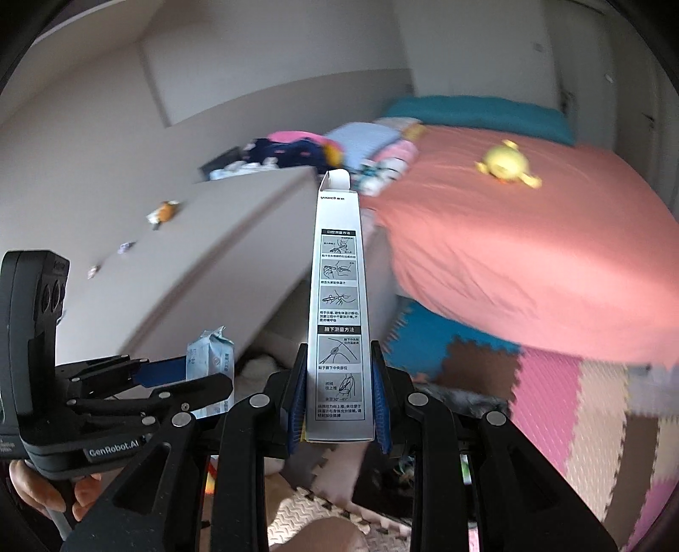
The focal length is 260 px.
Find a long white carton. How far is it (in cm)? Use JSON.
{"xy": [338, 363], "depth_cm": 10.3}
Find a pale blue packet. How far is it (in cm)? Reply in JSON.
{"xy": [208, 355], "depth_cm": 15.2}
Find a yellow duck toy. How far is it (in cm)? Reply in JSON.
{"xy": [503, 161], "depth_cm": 71.9}
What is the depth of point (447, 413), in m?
0.07
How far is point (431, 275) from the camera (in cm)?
79.0
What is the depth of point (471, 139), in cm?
113.0
